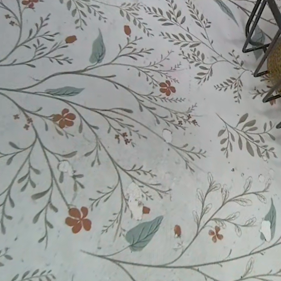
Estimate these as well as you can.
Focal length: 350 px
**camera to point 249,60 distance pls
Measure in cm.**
33.2 cm

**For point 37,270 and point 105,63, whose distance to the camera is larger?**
Point 105,63

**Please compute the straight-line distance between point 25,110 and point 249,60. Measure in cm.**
20.2 cm

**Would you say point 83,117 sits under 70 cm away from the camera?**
Yes

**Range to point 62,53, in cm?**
31.4 cm

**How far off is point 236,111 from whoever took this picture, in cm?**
31.6 cm

